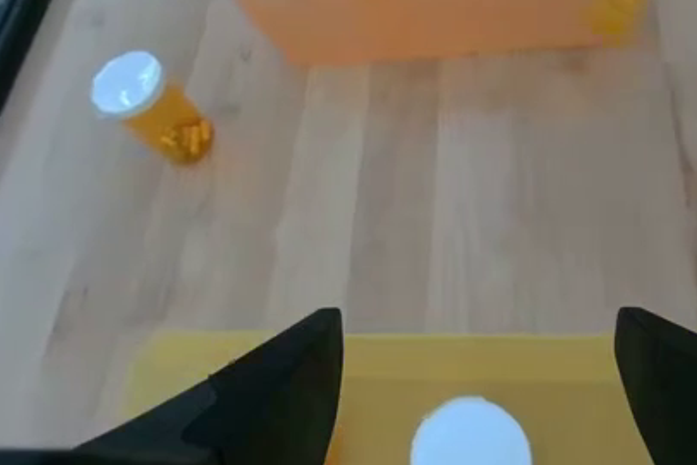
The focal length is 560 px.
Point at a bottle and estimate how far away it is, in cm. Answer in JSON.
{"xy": [139, 98], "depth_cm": 31.3}
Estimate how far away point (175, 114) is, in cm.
34.1
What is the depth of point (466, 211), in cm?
32.0
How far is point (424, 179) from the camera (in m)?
0.33
